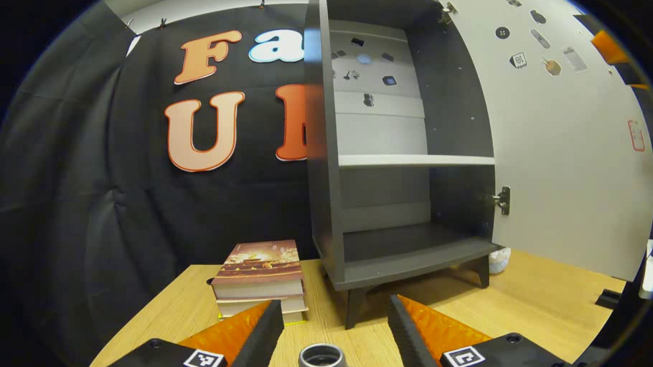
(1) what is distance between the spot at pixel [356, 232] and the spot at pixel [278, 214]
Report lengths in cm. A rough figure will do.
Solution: 30 centimeters
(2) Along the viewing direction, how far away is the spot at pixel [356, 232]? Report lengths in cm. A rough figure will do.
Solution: 61 centimeters
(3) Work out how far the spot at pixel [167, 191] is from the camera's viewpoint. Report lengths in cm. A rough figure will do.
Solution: 72 centimeters
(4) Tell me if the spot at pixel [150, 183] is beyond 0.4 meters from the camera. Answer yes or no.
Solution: Yes
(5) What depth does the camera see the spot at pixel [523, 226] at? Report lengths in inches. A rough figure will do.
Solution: 12 inches
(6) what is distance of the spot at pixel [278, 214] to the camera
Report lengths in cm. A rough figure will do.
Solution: 77 centimeters
